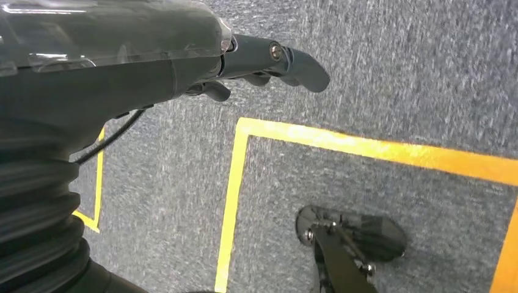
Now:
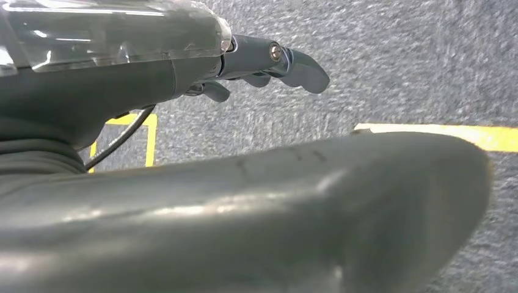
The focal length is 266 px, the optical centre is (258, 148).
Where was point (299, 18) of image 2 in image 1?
out of view
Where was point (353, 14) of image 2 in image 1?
out of view
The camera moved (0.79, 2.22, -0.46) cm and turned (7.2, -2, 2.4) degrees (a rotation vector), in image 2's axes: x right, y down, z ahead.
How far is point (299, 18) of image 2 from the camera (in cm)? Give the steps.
Same point in image 1: out of view, so can't triangulate
Depth by eye: about 29.5 cm
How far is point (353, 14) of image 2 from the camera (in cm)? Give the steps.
Same point in image 1: out of view, so can't triangulate
Depth by eye: about 26.2 cm
